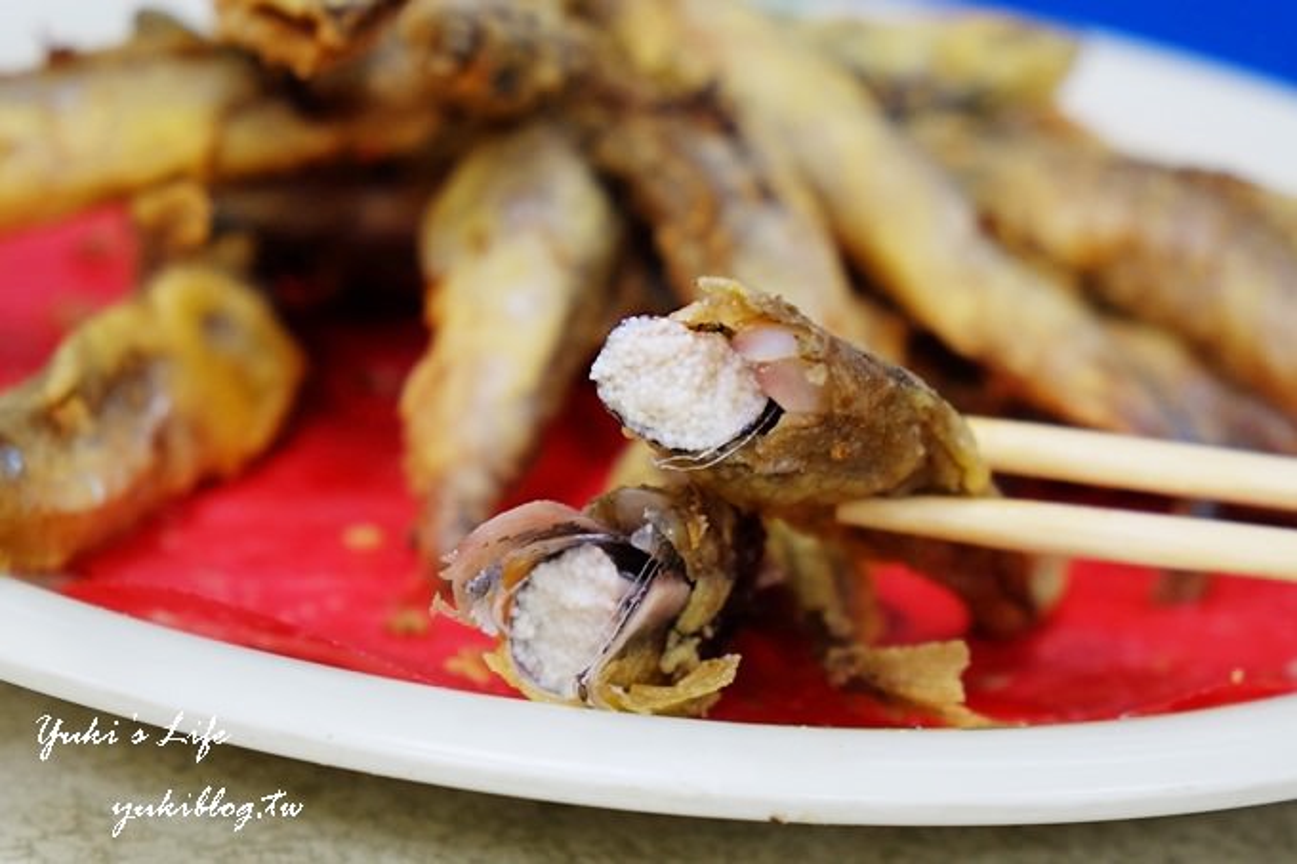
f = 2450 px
* **the white fish roe at [676, 384] distance to camera:** 24.1 centimetres.
